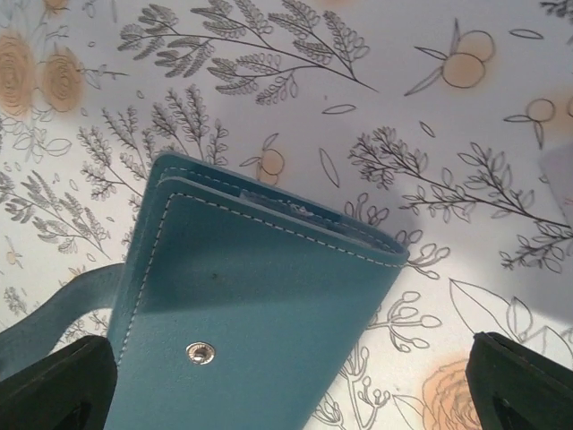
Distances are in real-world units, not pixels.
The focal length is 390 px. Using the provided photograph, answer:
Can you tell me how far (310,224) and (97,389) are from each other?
65 mm

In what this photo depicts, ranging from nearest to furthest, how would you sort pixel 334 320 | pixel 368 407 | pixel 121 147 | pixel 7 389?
1. pixel 7 389
2. pixel 334 320
3. pixel 368 407
4. pixel 121 147

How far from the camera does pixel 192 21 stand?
0.469 ft

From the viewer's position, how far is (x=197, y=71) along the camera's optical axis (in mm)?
145

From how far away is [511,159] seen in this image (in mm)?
103

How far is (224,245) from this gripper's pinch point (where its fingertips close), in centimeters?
3.3

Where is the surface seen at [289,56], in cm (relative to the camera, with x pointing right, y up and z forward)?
(0.1, 5.2, 12.8)

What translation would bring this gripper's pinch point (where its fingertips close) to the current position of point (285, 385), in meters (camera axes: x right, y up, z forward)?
(-0.003, -0.022, 0.032)

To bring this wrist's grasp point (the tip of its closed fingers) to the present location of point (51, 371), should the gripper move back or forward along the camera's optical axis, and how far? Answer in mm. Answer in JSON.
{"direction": "back", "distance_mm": 21}

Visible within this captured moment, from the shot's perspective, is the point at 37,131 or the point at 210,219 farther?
the point at 37,131

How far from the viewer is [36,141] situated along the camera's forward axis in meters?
0.199

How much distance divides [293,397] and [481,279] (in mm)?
72

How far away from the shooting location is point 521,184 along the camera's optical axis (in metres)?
0.103

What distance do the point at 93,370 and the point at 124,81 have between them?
12.2 centimetres

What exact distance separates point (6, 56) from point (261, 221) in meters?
0.190

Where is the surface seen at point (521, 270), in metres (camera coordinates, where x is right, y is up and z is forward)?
(0.066, -0.015, 0.106)

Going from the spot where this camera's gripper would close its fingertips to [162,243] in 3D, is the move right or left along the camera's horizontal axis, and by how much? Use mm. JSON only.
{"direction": "left", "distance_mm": 34}

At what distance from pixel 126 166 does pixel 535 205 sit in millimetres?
156

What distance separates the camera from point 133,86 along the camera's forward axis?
0.161 m

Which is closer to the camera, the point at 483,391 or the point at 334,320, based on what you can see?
the point at 483,391

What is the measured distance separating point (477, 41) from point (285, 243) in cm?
7.5

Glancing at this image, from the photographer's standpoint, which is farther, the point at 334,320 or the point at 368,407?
the point at 368,407

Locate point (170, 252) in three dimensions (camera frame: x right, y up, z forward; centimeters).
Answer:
(-3.0, -1.0, 10.1)

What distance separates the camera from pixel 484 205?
0.355 feet

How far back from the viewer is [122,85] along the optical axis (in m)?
0.164

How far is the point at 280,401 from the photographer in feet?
0.428

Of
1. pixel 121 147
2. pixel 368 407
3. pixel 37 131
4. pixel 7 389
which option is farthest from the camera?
pixel 37 131
